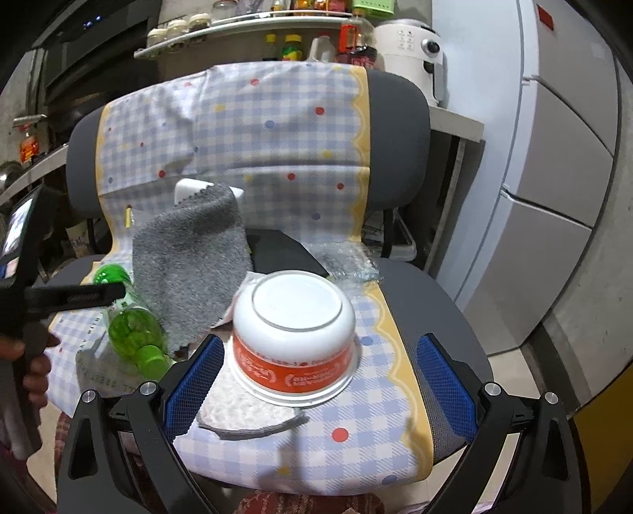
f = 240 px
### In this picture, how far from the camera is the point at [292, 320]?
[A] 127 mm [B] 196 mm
B

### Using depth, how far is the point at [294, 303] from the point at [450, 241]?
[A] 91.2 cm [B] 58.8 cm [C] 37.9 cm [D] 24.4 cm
B

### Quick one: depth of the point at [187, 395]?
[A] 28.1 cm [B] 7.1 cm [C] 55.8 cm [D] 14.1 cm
B

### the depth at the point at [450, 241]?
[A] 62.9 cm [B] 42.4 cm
A

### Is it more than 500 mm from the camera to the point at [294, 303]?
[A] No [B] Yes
A

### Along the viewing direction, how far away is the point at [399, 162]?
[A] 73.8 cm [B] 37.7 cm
B

